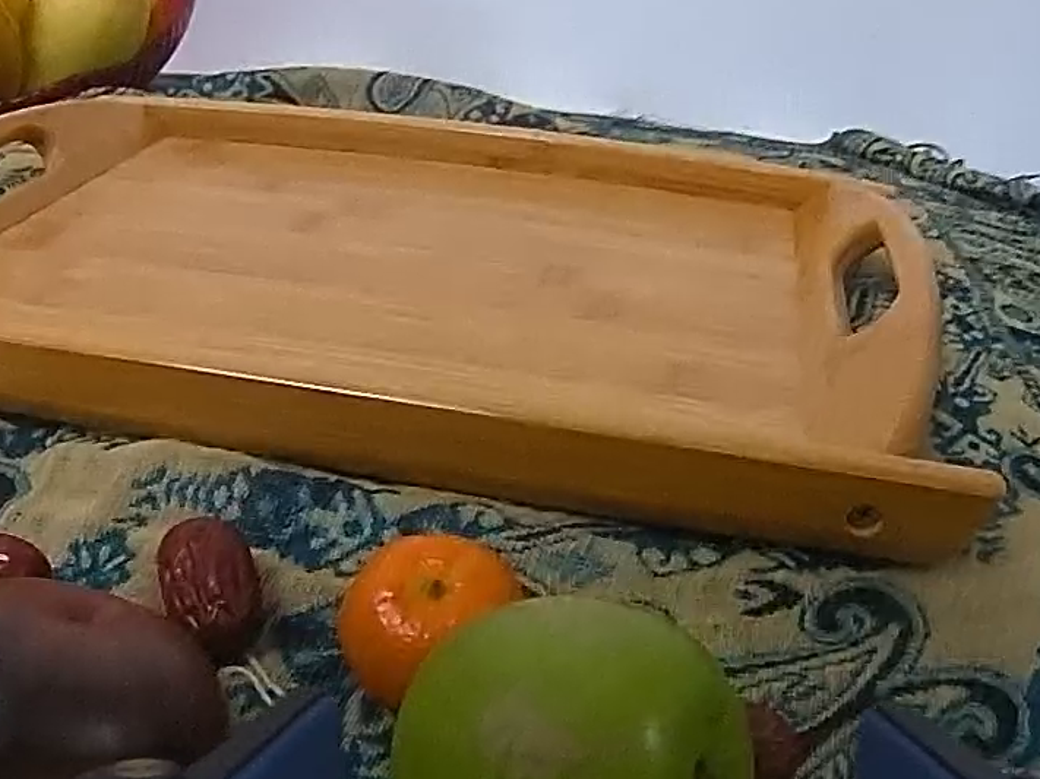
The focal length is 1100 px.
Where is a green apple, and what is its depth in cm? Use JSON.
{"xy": [565, 746], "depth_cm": 15.1}
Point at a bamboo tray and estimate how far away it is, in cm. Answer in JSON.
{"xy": [590, 323], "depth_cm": 33.9}
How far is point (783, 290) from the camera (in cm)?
38.5
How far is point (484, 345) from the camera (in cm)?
31.7
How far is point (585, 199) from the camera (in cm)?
44.4
